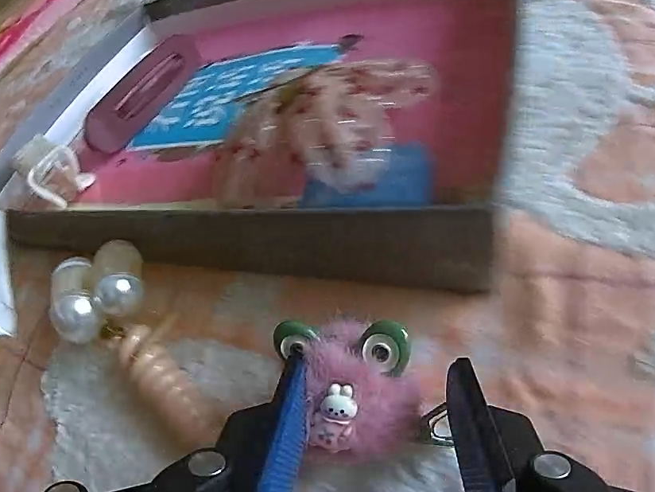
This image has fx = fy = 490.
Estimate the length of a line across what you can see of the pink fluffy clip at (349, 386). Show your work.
Actual span ≈ 3.6 cm
Endpoints: (337, 321), (364, 458)
Span in pixels = √((364 − 337)² + (458 − 321)²) = 140 px
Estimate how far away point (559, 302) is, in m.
0.146
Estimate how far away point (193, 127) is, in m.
0.251
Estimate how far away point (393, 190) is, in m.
0.151
